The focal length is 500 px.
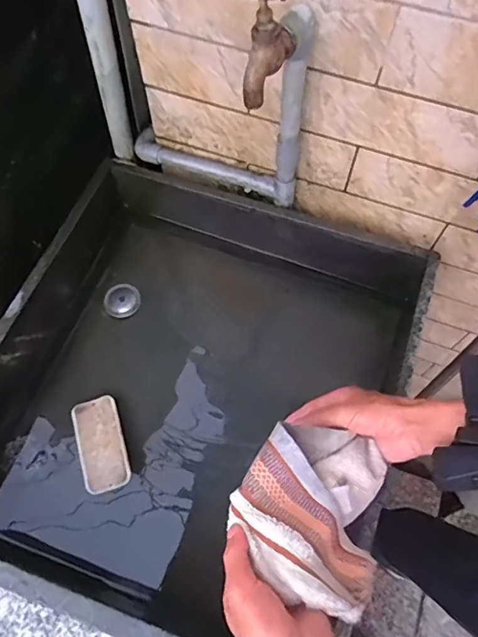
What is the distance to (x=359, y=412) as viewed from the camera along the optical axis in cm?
48.9

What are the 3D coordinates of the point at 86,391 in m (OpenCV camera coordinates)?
(-0.242, 0.116, 0.797)

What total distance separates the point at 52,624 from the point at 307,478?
37.1 cm

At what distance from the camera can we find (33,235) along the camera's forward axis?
95.7 cm

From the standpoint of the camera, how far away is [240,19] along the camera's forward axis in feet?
1.763

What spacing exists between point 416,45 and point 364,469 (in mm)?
423

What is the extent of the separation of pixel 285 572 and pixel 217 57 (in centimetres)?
55.0

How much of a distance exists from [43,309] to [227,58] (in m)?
0.462

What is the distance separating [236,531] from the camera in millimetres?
420

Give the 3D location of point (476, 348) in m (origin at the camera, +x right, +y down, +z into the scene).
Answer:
(0.353, 0.044, 0.739)

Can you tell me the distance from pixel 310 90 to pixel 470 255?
0.361 metres

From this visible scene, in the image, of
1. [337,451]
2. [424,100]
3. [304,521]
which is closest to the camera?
[304,521]

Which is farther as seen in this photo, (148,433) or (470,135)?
(148,433)

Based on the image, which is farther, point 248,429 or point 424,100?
point 248,429

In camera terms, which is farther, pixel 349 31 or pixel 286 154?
pixel 286 154

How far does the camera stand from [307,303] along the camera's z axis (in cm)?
88.7

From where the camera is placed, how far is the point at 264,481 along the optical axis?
0.434m

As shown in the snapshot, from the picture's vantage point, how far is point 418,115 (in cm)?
56.9

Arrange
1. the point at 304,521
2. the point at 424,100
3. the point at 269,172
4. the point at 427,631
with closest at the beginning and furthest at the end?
the point at 304,521
the point at 424,100
the point at 269,172
the point at 427,631

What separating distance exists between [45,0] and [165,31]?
1.065 ft

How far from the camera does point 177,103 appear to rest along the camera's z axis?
2.260 ft

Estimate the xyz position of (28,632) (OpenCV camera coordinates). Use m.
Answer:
(-0.246, 0.366, 0.581)

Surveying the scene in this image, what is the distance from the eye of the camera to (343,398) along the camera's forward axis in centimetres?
52.8
